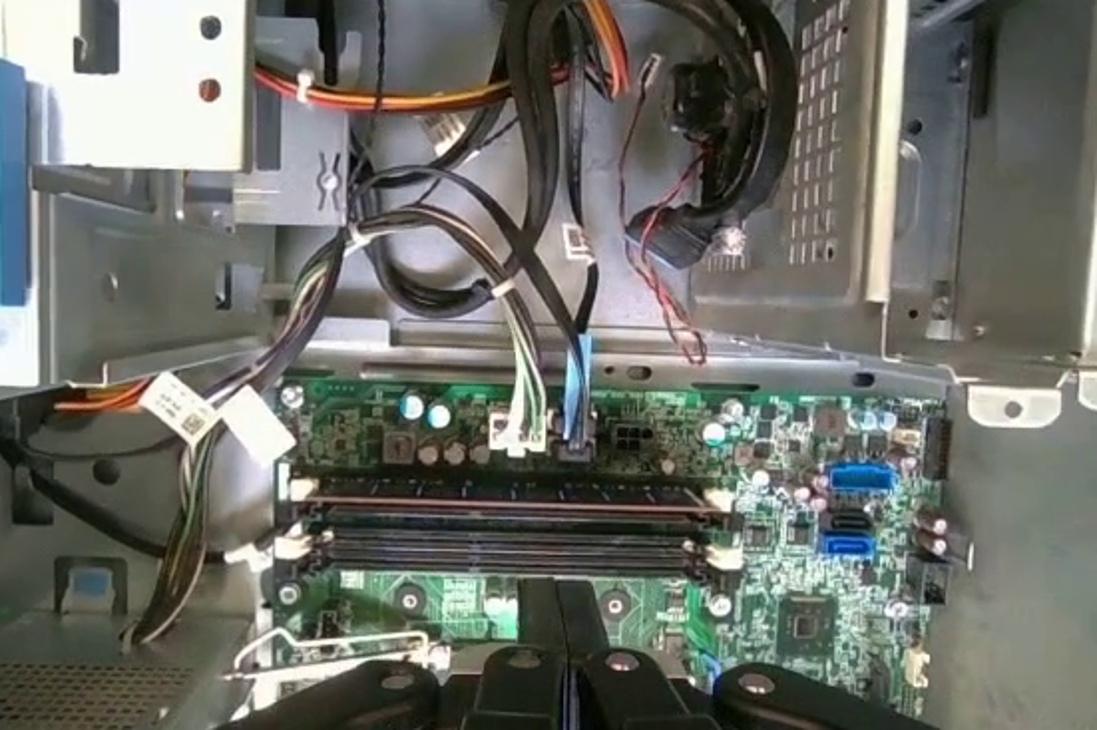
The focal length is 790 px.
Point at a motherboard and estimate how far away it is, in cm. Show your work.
Pixel: (807, 496)
Edge pixels: (328, 527), (953, 558)
Apparent span = √((953 - 328)² + (558 - 527)²) = 626 px
Actual span ≈ 22.5 cm
Distance from the camera = focal length × actual span / apparent span = 790 × 22.5 / 626 = 28.4 cm
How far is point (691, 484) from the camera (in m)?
0.285
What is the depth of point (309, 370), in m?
0.287
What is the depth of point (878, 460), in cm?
28.8
